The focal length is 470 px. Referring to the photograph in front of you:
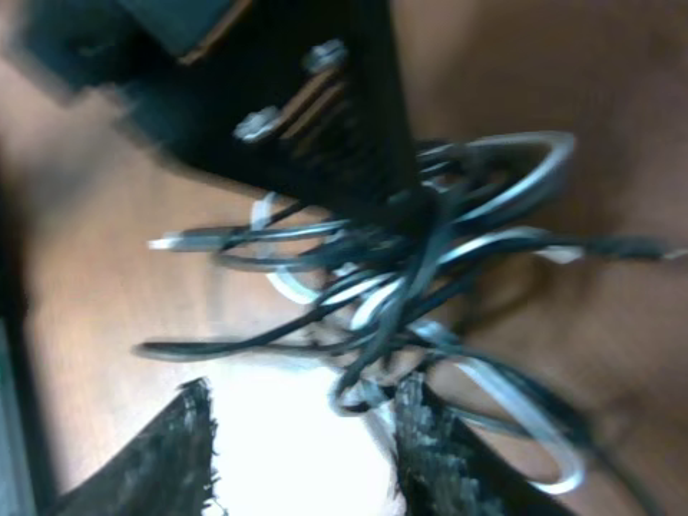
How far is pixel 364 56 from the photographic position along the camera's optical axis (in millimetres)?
104

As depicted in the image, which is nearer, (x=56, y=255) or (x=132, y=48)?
(x=132, y=48)

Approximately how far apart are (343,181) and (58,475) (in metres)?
0.269

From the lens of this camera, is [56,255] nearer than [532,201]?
No

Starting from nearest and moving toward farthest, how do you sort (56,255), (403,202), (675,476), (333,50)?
(333,50)
(403,202)
(675,476)
(56,255)

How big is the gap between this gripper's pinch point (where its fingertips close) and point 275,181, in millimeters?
56

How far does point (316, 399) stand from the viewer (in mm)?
224

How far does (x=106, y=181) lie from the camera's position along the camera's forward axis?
319mm

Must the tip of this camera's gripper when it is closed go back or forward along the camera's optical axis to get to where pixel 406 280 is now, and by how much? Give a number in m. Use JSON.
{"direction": "forward", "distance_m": 0.062}

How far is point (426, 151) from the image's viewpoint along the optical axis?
24.1cm

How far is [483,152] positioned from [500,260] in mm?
54

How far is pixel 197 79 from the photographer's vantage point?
0.088 m

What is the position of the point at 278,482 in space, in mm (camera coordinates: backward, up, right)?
(-219, -107, -31)

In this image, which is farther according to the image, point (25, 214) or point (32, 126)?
point (32, 126)

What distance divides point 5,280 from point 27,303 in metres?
0.028

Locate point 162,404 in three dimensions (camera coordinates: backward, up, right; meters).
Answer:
(-0.252, -0.083, -0.102)

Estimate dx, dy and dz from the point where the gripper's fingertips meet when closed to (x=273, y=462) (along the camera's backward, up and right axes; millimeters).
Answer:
(-128, -64, -24)

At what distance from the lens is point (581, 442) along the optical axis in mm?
186

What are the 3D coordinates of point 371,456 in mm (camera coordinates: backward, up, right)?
(-209, -88, 12)

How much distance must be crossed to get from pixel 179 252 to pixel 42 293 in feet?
0.403

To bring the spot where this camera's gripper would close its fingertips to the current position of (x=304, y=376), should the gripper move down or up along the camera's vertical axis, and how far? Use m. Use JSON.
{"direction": "down", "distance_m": 0.024}

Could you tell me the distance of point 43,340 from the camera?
297 millimetres

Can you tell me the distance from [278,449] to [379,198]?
0.490ft

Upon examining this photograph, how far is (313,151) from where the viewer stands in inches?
4.42

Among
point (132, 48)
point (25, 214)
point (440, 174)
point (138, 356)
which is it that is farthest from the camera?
point (25, 214)

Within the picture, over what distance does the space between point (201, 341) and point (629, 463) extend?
0.656 ft

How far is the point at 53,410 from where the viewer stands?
0.909 feet
